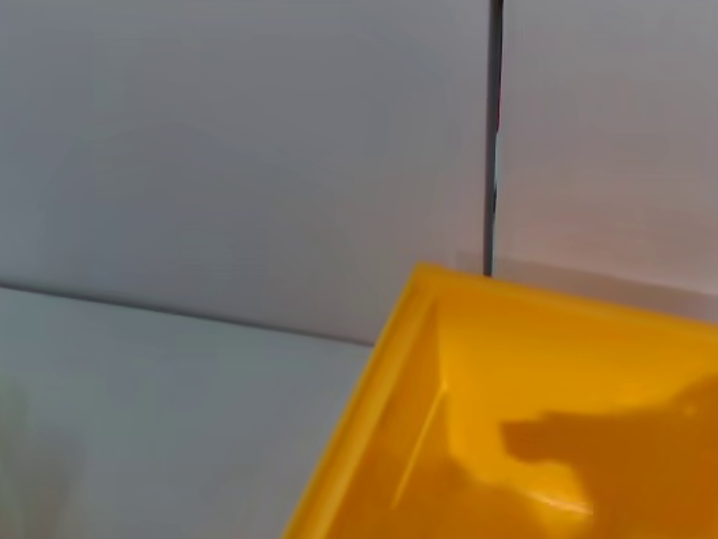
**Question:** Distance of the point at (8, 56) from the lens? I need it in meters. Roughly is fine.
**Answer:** 0.38

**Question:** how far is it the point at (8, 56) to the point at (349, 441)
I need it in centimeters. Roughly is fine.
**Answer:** 25

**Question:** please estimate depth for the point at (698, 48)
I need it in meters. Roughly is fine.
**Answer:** 0.28

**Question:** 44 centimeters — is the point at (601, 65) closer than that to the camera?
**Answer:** yes

